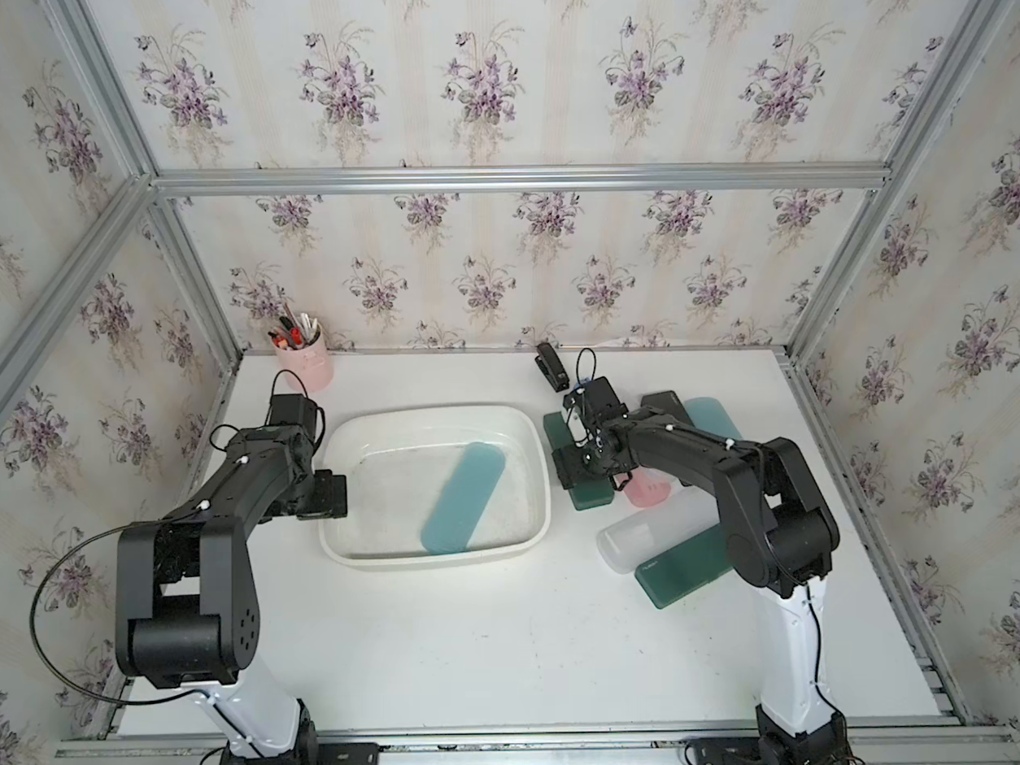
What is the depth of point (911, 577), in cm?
96.2
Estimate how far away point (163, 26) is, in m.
0.807
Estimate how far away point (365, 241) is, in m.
1.073
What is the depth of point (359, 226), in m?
1.053
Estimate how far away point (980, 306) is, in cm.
83.5
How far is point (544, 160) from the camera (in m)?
0.976
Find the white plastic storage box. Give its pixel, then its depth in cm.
(398, 459), 106.0 cm
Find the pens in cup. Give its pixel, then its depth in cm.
(288, 337), 108.0 cm
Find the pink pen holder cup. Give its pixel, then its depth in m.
(313, 362), 1.099 m
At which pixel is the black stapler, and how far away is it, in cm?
(551, 366), 116.3 cm
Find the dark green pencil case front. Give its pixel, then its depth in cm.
(669, 577), 90.9 cm
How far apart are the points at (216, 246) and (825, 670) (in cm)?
111.0
